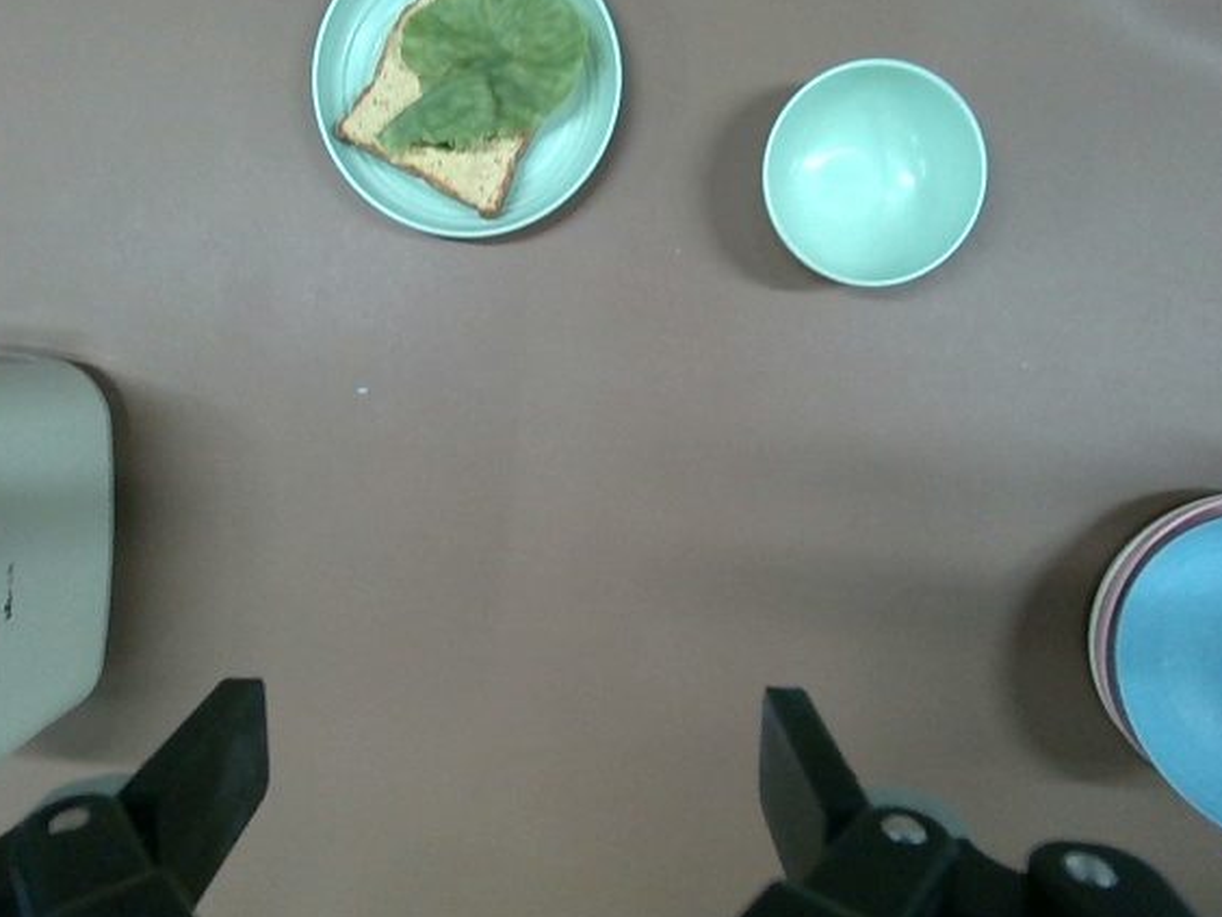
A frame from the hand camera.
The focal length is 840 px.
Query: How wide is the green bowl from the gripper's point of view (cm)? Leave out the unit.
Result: 14.1
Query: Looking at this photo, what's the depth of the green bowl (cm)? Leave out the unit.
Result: 55.2
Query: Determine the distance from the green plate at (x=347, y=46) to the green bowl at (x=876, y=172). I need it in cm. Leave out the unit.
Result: 35.9
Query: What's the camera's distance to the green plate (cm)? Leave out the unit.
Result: 55.2
